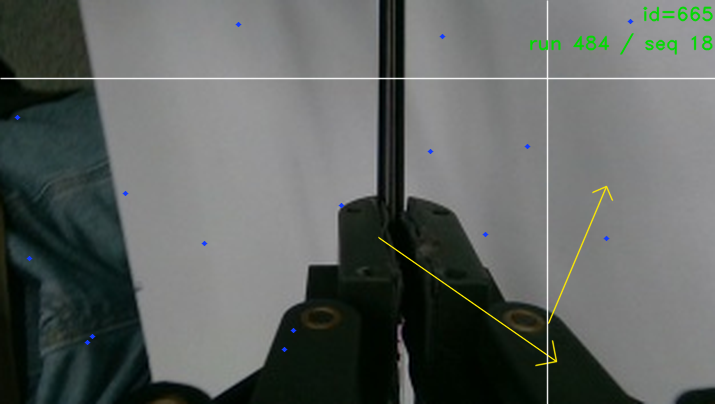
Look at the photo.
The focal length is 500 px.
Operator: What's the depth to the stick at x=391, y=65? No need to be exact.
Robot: Roughly 10 cm from the viewpoint.
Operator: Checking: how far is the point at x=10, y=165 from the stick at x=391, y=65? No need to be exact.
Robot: About 30 cm apart.
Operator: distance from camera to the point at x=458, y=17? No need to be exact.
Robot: Depth: 20 cm.
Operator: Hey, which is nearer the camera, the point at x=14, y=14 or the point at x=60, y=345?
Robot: The point at x=60, y=345 is closest.
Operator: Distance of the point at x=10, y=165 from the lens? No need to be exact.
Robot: About 30 cm.
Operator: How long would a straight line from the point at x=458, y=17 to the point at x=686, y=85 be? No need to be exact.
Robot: Straight line: 9 cm.
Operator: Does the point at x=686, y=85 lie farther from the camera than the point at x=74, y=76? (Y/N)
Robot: N
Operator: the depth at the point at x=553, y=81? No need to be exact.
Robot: It's about 19 cm away.
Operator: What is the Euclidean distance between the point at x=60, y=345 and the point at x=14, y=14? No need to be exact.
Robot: The distance is about 113 cm.
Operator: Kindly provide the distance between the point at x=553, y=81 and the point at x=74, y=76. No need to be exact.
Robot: Somewhere around 107 cm.
